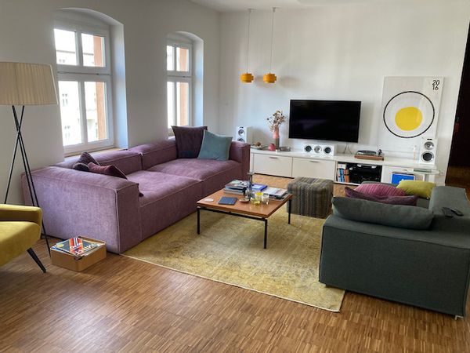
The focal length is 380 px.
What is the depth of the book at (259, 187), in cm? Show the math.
Edge pixels: (251, 186), (267, 187)
Physical span ≈ 18.3 cm
Apparent span = √((267 - 251)² + (187 - 186)²) = 16 px
Distance = focal length · physical span / apparent span = 380 · 18.3 / 16 = 434.6 cm
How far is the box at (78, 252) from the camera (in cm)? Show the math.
Edge pixels: (50, 253), (106, 253)
Physical span ≈ 49.8 cm
Apparent span = 106 - 50 = 56 px
Distance = focal length · physical span / apparent span = 380 · 49.8 / 56 = 337.9 cm
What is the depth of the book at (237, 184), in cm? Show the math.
Edge pixels: (226, 183), (248, 185)
Physical span ≈ 26.0 cm
Apparent span = √((248 - 226)² + (185 - 183)²) = 22 px
Distance = focal length · physical span / apparent span = 380 · 26.0 / 22 = 449.1 cm
